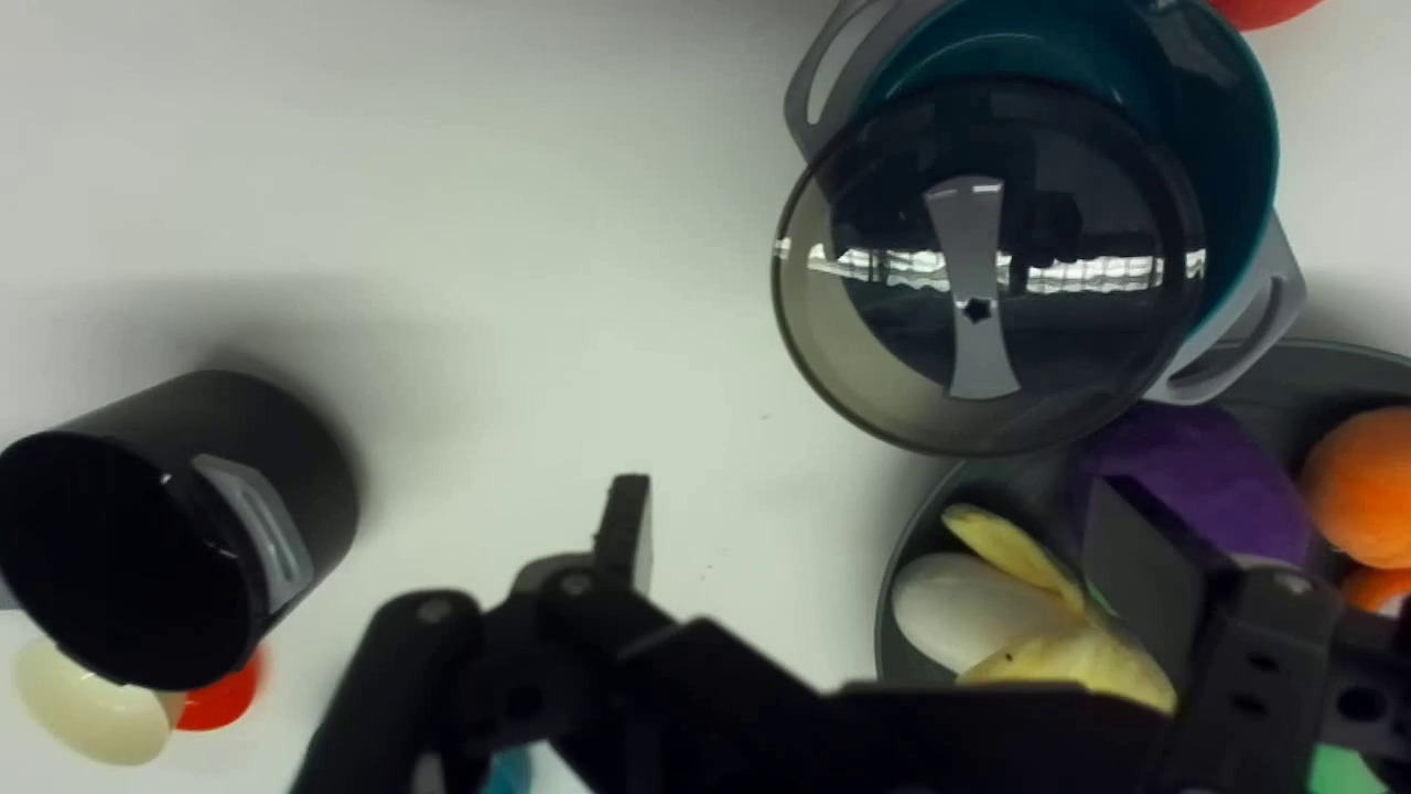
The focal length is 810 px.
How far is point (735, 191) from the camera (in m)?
0.309
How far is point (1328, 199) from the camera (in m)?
0.278
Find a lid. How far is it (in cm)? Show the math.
Location: (992, 240)
Endpoints: (774, 267), (1203, 267)
Apparent size = 1203 - 774 = 429 px
True size ≈ 11.1 cm
Depth = focal length · true size / apparent size = 810 · 11.1 / 429 = 21.0 cm
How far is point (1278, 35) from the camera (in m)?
0.263
